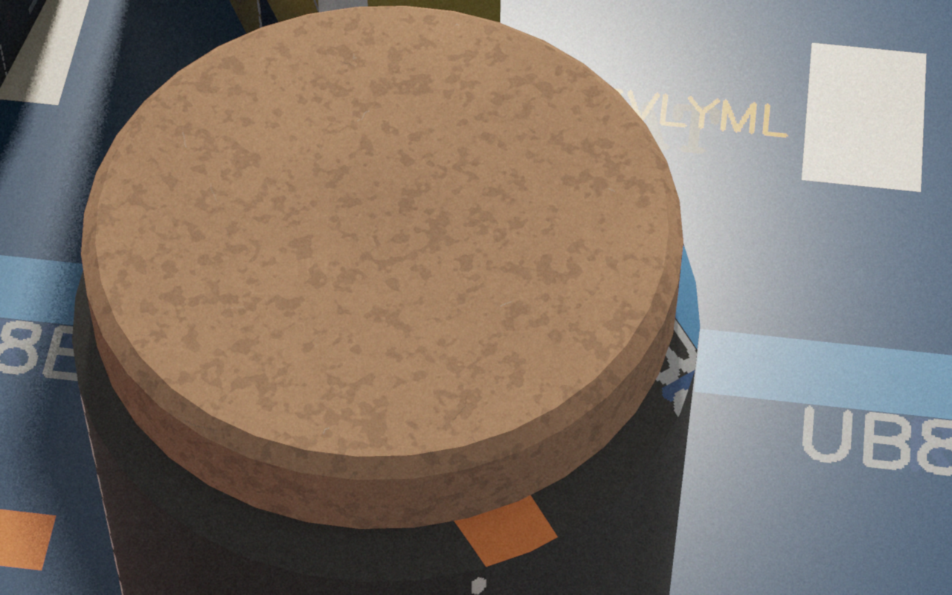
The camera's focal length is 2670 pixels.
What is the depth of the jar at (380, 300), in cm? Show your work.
Physical size ≈ 8.2 cm
Edge pixels: (75, 300), (697, 300)
Apparent size = 697 - 75 = 622 px
Distance from the camera = focal length * physical size / apparent size = 2670 * 8.2 / 622 = 35.2 cm
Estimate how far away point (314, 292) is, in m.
0.331
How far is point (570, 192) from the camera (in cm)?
34.0
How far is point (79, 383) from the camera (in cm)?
34.6
